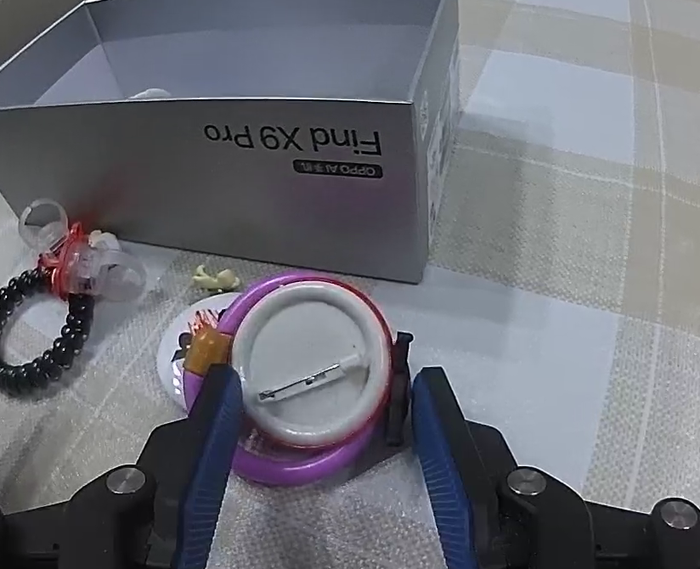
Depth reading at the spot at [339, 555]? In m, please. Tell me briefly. I'd estimate 0.113 m.
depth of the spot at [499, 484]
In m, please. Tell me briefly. 0.075 m from the camera.
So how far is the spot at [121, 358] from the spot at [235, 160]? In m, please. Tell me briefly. That's roughly 0.073 m.
